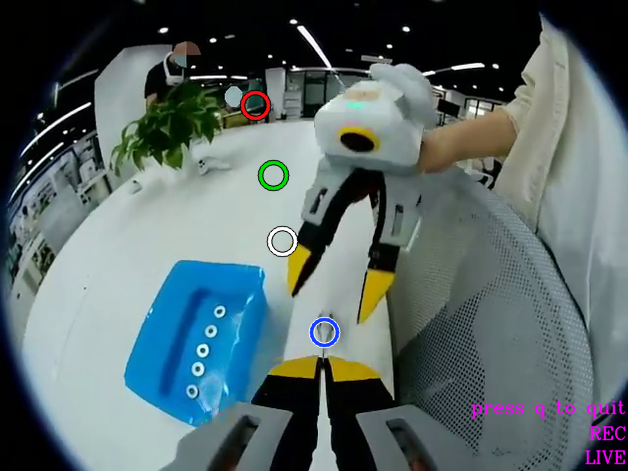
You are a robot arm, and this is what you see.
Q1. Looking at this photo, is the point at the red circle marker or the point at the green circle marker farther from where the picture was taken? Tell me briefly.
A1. It's the point at the red circle marker.

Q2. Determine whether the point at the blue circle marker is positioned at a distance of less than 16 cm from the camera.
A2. No.

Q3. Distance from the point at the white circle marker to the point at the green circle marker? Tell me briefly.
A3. The distance is about 28.8 cm.

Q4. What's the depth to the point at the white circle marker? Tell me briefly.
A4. The point at the white circle marker sits about 31.6 cm away.

